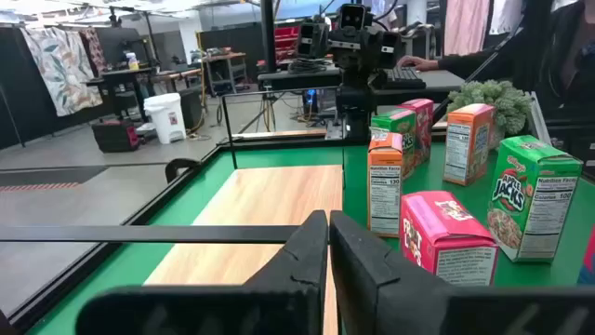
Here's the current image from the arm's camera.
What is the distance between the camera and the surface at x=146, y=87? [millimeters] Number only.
4533
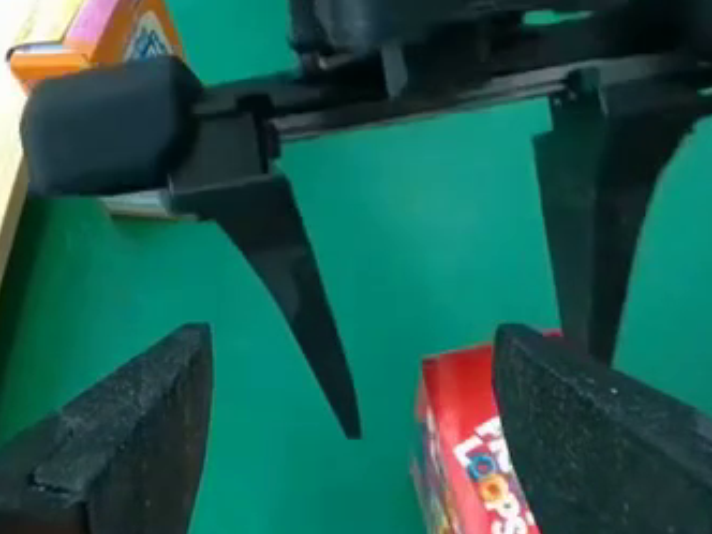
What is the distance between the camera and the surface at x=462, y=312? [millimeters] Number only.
336
